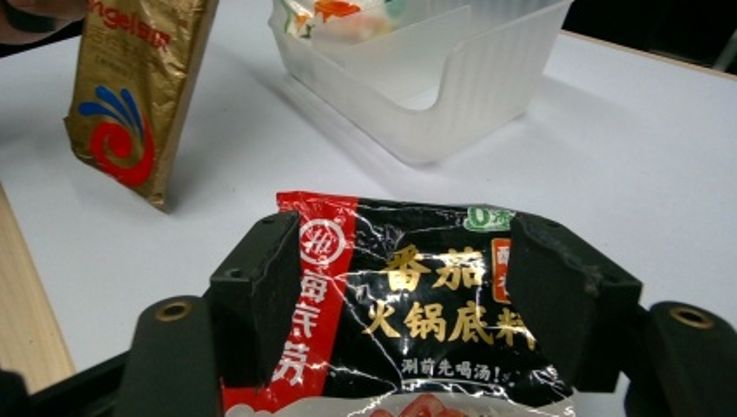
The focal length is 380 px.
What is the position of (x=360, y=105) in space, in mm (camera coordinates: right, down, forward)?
(-5, -76, 278)

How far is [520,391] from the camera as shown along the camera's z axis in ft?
0.48

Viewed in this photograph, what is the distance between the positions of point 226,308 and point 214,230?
0.639ft

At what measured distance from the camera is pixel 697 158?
262 mm

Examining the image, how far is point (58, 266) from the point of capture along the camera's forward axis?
9.33 inches

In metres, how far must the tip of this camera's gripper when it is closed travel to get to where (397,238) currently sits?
0.08

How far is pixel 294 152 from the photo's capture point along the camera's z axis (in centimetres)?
29.8

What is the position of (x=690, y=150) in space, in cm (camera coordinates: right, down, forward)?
(23.1, -4.2, 26.8)

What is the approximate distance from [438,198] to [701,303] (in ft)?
0.48

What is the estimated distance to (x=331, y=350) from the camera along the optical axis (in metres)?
0.16

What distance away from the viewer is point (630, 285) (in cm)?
6.4

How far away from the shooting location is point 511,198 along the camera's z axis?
0.816 feet

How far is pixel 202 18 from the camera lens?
0.20 meters

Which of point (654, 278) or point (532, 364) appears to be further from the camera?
point (654, 278)

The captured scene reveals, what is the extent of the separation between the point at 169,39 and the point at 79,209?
0.15 m

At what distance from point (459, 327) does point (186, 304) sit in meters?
0.12

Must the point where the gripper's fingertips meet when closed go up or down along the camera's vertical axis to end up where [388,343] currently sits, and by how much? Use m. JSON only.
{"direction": "down", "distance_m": 0.053}

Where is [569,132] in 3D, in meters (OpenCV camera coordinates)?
(0.156, -0.058, 0.291)

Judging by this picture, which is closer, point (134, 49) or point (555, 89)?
point (134, 49)

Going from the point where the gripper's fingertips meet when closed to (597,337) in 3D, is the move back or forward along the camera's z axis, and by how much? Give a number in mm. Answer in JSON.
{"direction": "back", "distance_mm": 47}

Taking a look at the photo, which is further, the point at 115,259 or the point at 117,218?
the point at 117,218

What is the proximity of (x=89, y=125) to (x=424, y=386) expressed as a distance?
0.889ft

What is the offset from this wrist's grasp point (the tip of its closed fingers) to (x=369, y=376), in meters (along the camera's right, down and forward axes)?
(-0.008, 0.063, 0.044)

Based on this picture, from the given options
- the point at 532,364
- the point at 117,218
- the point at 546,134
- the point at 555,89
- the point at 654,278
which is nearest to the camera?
the point at 532,364

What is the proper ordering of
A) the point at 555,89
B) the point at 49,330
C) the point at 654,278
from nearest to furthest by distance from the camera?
the point at 654,278 < the point at 49,330 < the point at 555,89

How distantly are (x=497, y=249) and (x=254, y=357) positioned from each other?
13.9 centimetres

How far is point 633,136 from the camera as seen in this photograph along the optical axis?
0.28 metres
